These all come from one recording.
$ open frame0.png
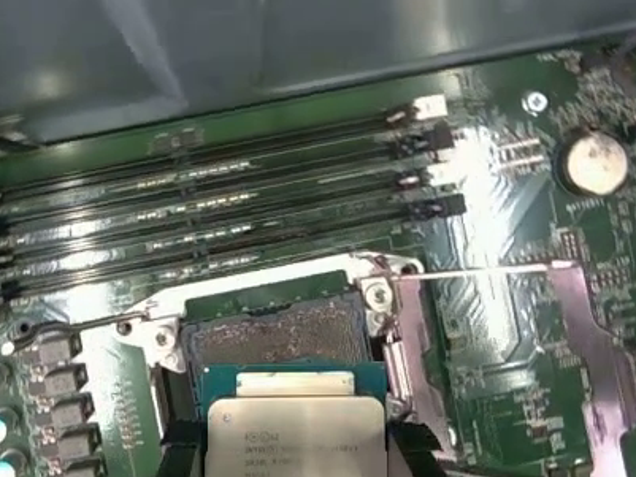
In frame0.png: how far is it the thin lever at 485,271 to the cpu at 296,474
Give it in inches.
roughly 3.8 inches
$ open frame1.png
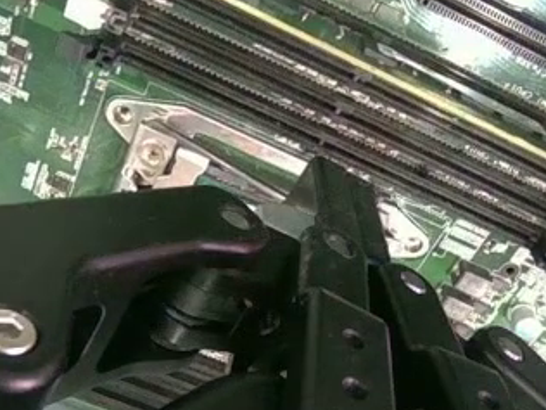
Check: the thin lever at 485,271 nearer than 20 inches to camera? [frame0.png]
yep
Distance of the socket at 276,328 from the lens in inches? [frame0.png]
Roughly 8.0 inches.
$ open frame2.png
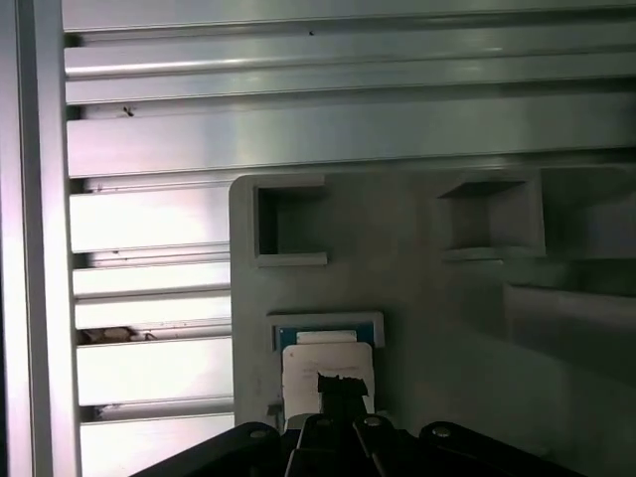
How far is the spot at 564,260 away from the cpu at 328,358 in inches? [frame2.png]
They're about 5.3 inches apart.
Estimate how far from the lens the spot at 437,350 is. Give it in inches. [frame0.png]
Depth: 8.4 inches.
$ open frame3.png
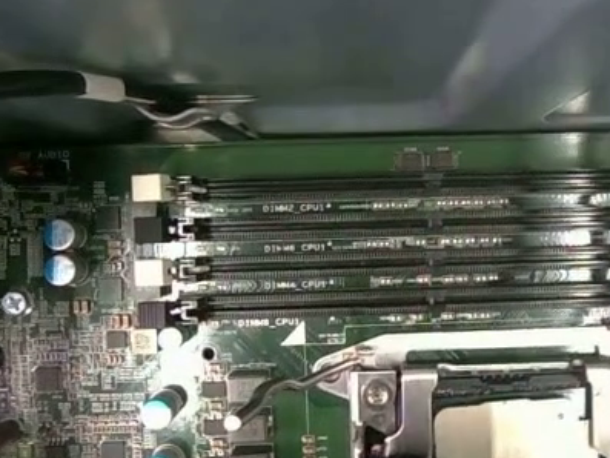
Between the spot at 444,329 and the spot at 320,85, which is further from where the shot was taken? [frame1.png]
The spot at 320,85 is the farther one.
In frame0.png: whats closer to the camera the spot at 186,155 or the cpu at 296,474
Closer: the cpu at 296,474
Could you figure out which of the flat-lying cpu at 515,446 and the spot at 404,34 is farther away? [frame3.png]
That's the flat-lying cpu at 515,446.
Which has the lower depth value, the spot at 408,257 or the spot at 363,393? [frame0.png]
It looks like the spot at 363,393 is nearer.
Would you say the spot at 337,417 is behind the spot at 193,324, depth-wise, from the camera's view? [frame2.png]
nope
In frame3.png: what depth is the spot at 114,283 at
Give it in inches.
Around 6.6 inches.
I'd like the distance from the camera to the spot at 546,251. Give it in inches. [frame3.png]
Approximately 6.3 inches.
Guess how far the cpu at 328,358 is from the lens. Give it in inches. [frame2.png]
It's about 7.3 inches away.
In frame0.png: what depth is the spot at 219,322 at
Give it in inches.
About 7.9 inches from the camera.
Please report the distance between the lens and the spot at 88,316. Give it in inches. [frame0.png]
Roughly 7.8 inches.
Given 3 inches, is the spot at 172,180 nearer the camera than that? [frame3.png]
nope
